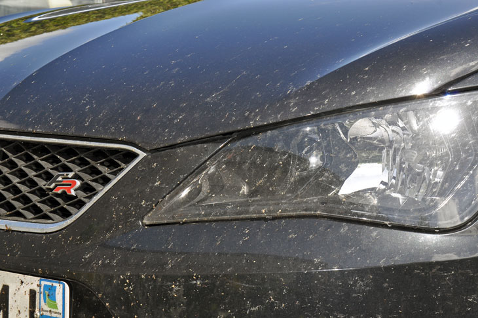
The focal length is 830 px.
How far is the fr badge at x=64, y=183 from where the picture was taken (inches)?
55.4 inches
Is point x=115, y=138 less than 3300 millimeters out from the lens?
Yes
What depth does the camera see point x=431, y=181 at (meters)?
1.259 meters
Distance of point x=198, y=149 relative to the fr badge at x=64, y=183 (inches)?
9.8 inches
